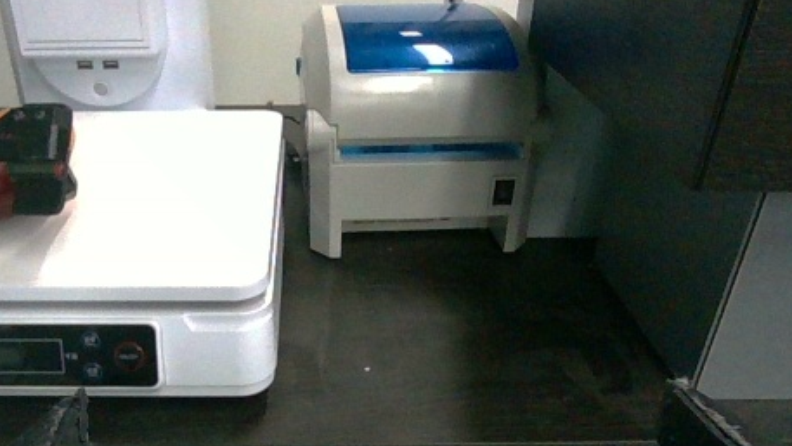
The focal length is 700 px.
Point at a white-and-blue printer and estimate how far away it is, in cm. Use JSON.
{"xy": [420, 94], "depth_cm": 49.5}
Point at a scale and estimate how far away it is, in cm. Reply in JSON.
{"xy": [136, 294], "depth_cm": 36.6}
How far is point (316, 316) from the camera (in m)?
0.496
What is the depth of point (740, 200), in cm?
34.3
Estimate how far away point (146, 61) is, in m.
0.648
